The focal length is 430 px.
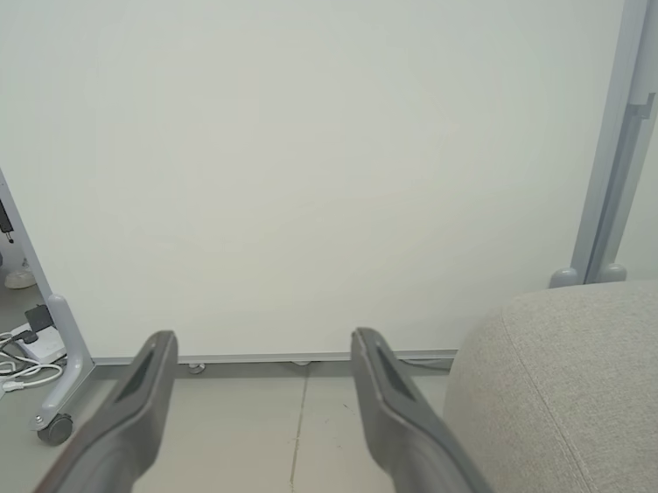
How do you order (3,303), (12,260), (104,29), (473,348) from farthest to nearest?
(12,260), (3,303), (104,29), (473,348)

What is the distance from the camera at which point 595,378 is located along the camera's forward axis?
0.366 m

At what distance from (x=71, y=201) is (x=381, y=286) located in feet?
1.892

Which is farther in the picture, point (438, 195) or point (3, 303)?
point (3, 303)

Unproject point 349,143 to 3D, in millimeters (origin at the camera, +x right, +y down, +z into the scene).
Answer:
(28, -154, 698)

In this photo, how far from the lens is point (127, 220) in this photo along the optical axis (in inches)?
29.11

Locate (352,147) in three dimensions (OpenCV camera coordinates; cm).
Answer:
(3.2, -14.9, 70.0)

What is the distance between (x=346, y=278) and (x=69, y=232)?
51.9cm

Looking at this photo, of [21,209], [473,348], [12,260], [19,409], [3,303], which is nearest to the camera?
[473,348]

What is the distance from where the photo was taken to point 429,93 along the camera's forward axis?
67.4cm

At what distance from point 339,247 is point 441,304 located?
0.217 metres

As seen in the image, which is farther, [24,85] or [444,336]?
[444,336]

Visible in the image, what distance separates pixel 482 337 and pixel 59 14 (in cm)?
71.8

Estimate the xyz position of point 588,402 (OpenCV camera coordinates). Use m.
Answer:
(0.198, 0.120, 0.348)

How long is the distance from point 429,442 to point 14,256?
2122mm

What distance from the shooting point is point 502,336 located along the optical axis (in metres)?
0.464

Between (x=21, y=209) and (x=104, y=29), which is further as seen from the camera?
(x=21, y=209)

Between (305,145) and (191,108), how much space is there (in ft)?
0.606

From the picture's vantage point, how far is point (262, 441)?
73.8cm

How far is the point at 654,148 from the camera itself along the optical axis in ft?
2.327

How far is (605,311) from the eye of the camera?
0.445 m

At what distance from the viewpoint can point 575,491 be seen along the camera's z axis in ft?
0.977

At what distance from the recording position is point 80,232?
749 millimetres
